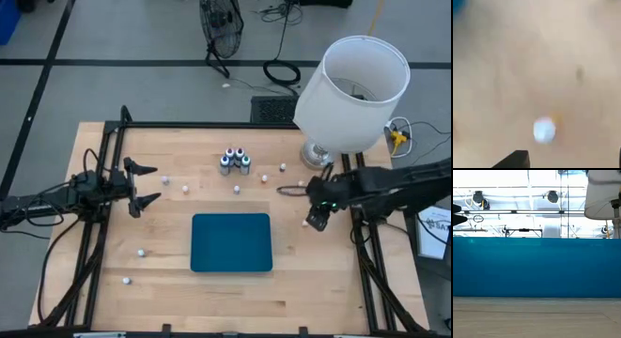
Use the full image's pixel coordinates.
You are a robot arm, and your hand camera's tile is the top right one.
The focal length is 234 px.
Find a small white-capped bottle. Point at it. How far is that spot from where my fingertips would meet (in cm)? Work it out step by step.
Where the fingertips would meet: pixel (576, 154), depth: about 10.9 cm
Small white-capped bottle: pixel (545, 131), depth: about 21.1 cm
Forward = object depth - fingertip depth = 21.1 - 10.9 = 10.2 cm
Right of the fingertips: about -1.8 cm
Down from the fingertips: about -0.4 cm
Total distance = sqrt(forward^2 + right^2 + down^2) = sqrt(10.2^2 + (-1.8)^2 + (-0.4)^2) = 10.4 cm
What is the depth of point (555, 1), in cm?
20.0
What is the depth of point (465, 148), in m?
0.225
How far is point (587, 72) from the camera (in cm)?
20.6
